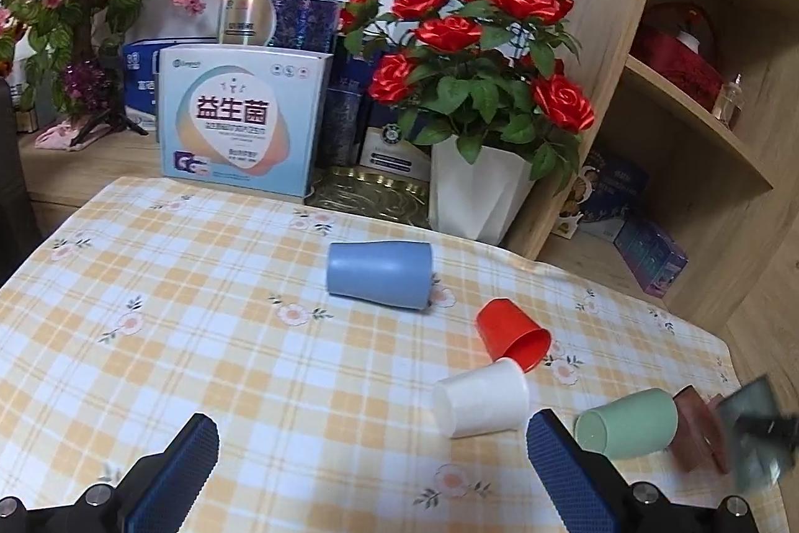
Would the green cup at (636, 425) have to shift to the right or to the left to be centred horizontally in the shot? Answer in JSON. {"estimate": "left"}
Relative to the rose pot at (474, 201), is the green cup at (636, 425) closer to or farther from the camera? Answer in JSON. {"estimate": "closer"}
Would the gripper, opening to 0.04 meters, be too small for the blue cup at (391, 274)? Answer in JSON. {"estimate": true}
